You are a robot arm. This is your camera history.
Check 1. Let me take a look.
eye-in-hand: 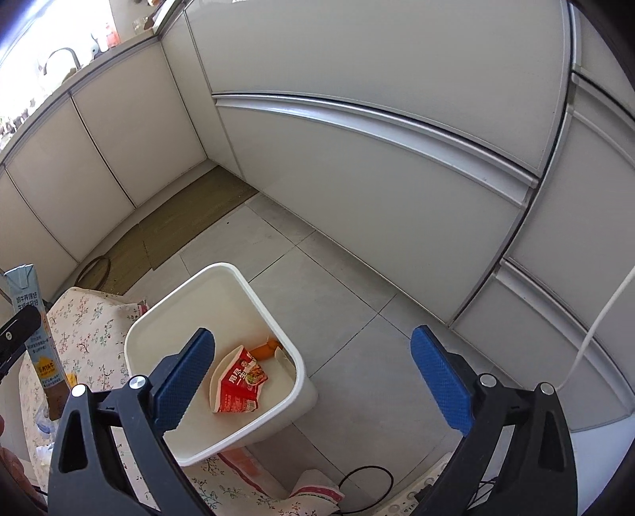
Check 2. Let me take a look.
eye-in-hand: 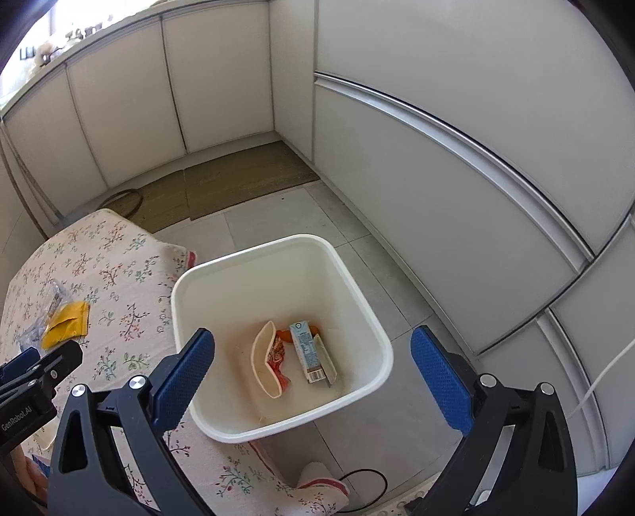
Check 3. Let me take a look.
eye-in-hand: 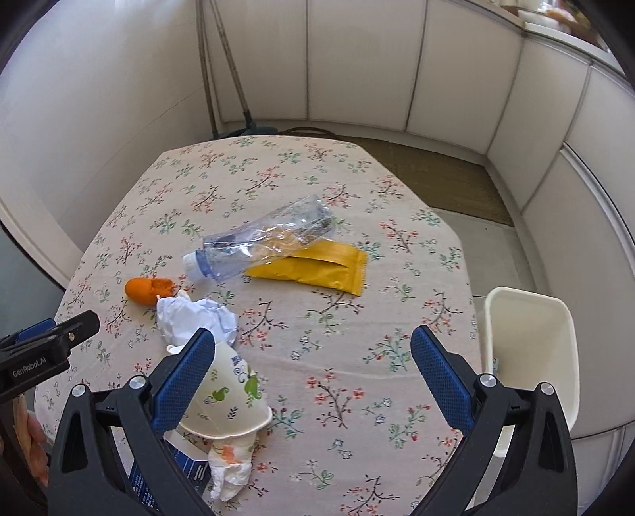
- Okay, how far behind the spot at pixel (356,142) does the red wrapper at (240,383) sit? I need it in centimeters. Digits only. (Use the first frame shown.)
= 12
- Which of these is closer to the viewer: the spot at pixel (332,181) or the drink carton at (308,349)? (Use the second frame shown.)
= drink carton at (308,349)
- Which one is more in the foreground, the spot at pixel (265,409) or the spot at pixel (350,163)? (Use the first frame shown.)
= spot at pixel (350,163)
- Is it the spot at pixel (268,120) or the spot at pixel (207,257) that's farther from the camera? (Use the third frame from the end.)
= spot at pixel (207,257)
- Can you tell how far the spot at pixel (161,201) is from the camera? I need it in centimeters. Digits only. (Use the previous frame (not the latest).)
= 81
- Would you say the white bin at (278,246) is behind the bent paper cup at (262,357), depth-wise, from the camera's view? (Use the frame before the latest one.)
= no
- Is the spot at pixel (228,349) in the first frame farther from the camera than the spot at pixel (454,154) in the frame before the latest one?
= yes
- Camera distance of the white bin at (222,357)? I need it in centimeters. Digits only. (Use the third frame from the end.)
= 43
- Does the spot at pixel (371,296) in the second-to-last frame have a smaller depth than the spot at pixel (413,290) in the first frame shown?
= no
